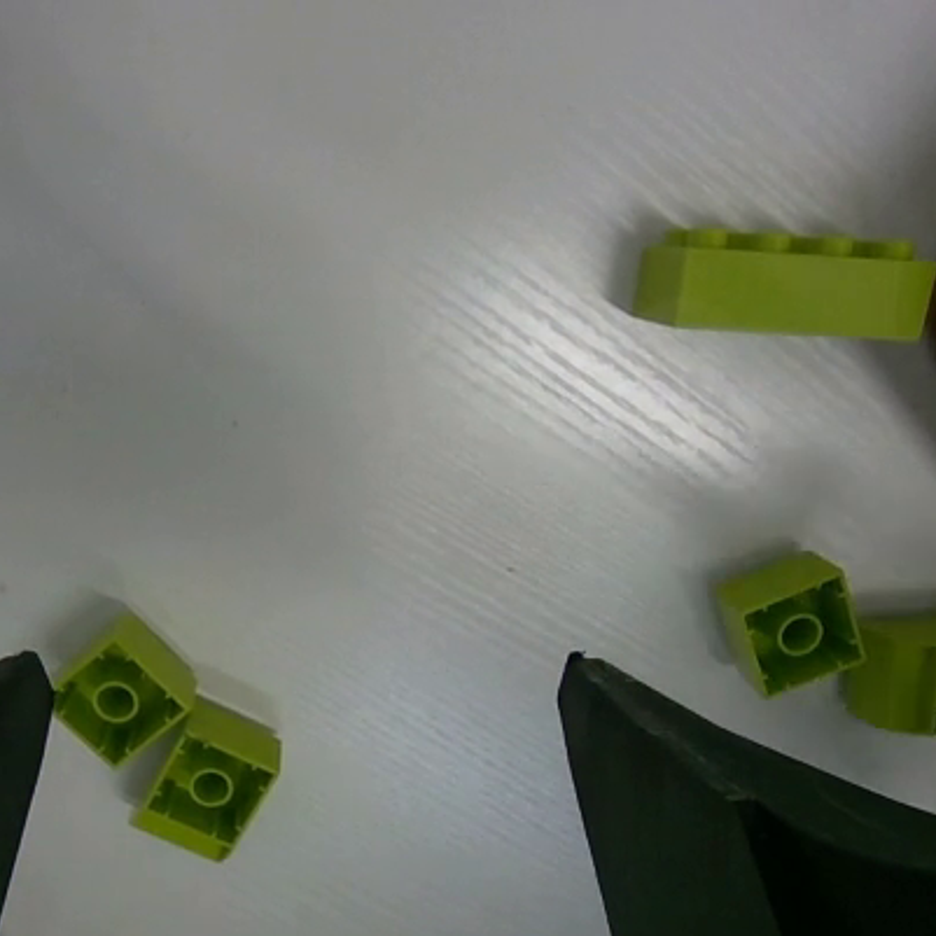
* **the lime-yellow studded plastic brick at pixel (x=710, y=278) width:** 0.9 inches
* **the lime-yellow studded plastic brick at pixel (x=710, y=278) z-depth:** 8.6 inches
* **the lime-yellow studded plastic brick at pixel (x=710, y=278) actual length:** 2.7 inches
